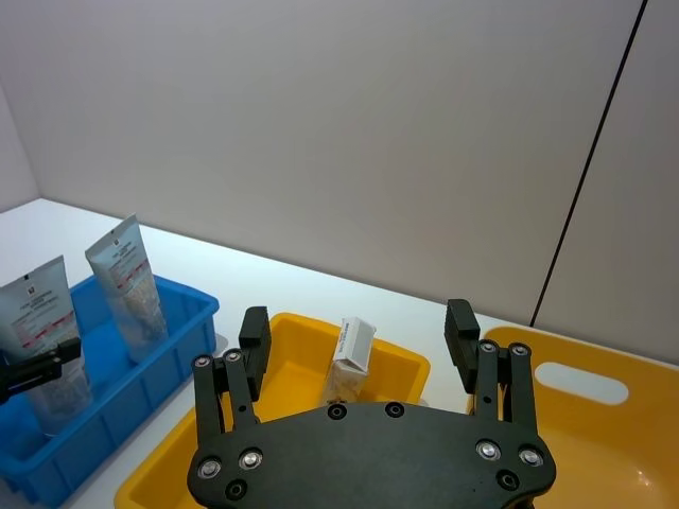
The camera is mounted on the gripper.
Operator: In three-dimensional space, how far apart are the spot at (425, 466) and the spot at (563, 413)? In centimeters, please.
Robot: Roughly 39.0 cm in a straight line.
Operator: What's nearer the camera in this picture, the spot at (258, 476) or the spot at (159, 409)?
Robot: Closer: the spot at (258, 476)
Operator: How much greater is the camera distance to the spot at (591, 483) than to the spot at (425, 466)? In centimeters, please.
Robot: 28.6 cm more distance.
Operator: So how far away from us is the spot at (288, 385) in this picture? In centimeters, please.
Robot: Approximately 46.9 cm.
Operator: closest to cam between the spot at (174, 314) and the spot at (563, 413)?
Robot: I'd say the spot at (563, 413).
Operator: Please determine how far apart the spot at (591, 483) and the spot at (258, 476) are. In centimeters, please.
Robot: The distance is about 41.8 cm.
